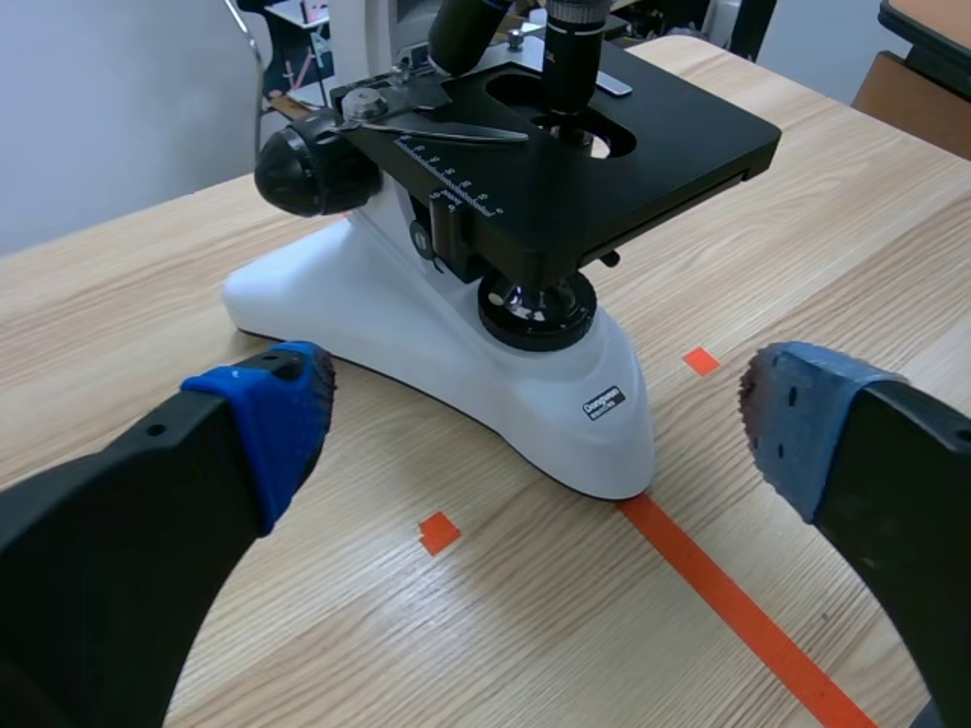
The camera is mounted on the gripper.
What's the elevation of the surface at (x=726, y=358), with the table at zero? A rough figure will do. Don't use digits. Zero centimetres
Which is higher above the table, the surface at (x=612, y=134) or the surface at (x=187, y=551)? The surface at (x=187, y=551)
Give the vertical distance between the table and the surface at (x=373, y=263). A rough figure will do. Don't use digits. Seven centimetres
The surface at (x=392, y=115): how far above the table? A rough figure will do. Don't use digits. Nineteen centimetres
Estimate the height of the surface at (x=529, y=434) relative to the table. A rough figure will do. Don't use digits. Four centimetres
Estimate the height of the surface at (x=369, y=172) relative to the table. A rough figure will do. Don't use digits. Thirteen centimetres
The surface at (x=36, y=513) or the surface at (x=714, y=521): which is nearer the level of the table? The surface at (x=714, y=521)
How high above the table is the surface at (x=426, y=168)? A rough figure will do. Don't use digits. Nineteen centimetres
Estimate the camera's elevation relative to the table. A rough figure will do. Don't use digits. Thirty-one centimetres
